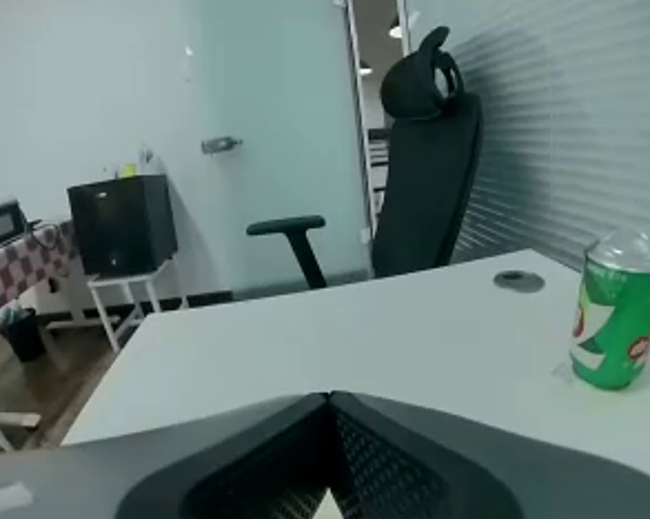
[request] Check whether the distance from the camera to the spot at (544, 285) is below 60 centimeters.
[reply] yes
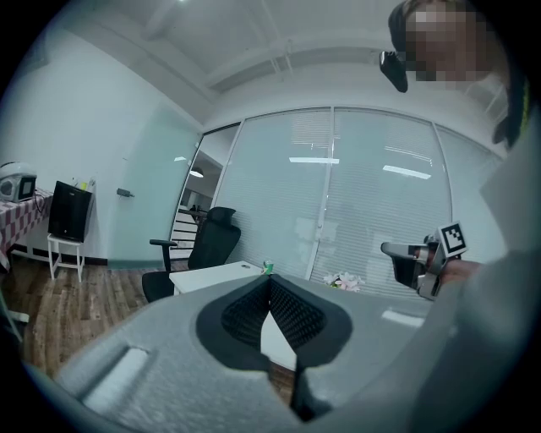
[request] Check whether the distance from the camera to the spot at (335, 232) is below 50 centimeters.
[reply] no
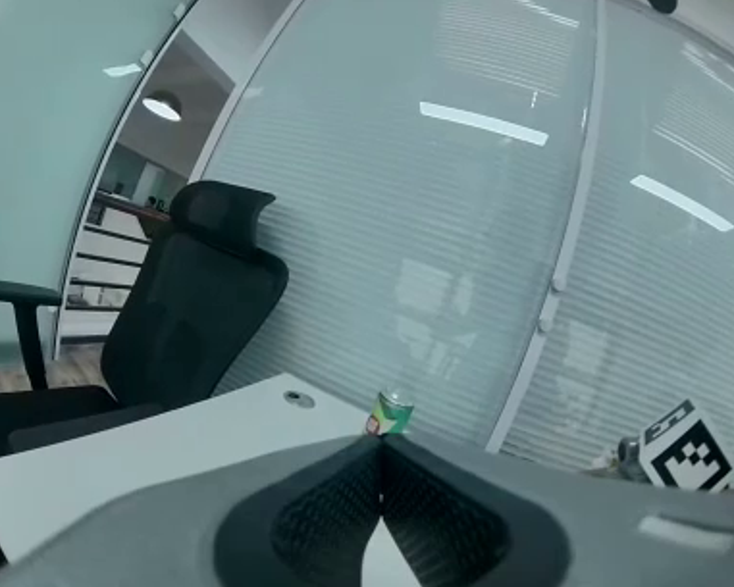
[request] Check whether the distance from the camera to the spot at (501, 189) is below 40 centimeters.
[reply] no
